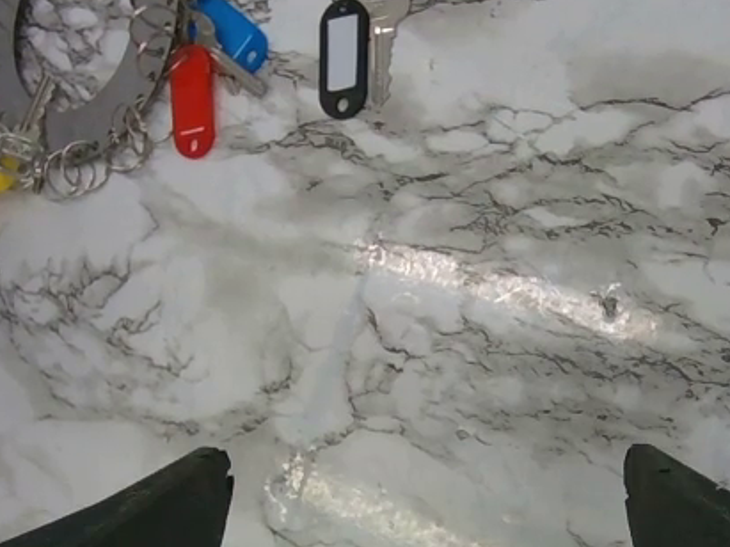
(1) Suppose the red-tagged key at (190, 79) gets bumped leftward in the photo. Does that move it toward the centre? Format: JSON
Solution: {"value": "no"}
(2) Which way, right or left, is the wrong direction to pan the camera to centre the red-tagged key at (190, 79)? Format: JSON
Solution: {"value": "right"}
